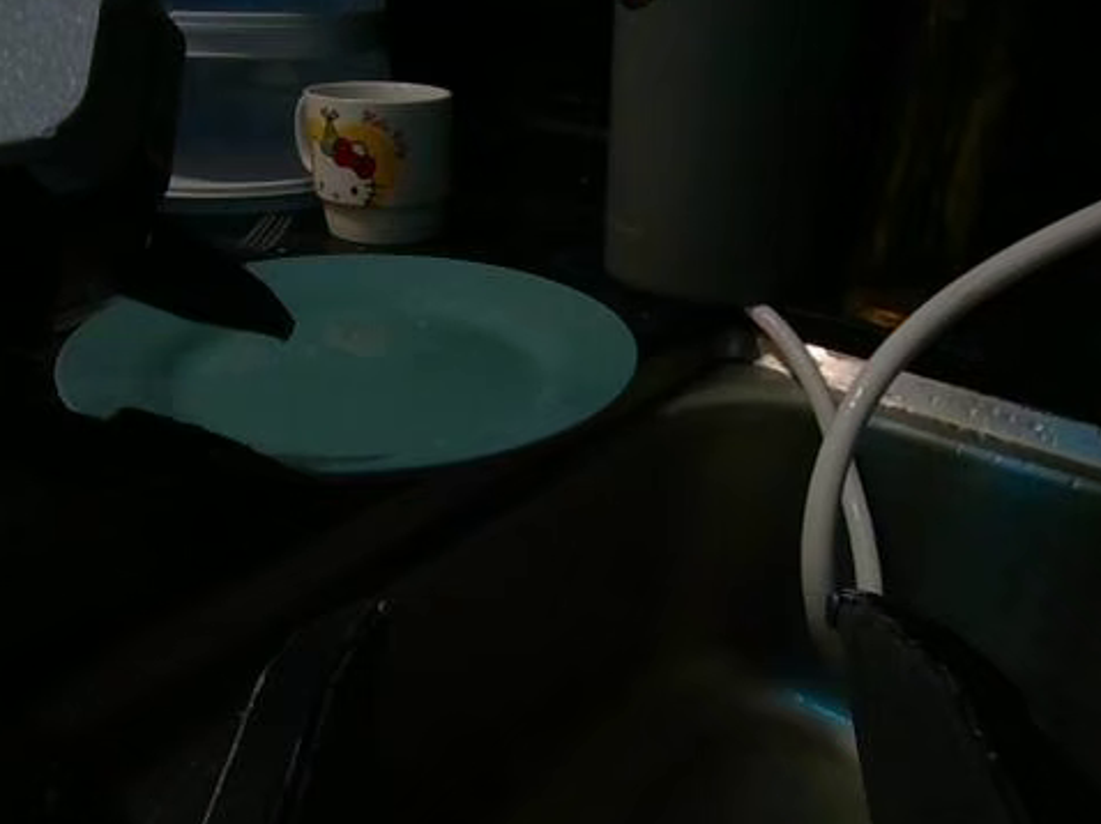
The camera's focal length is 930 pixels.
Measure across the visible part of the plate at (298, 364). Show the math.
True size ≈ 22.0 cm
Opposite edges: (56, 364), (634, 364)
Size in pixels = 634 − 56 = 578 px
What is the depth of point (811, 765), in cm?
49.7
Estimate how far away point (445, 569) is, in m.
0.35
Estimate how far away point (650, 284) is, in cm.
49.0
